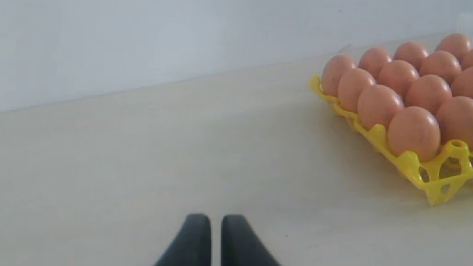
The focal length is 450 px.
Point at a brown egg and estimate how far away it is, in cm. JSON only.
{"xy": [413, 130], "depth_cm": 37.8}
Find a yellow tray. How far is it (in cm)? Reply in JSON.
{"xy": [442, 176], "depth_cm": 38.1}
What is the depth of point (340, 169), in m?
0.44
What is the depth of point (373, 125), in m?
0.43
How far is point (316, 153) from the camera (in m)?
0.47
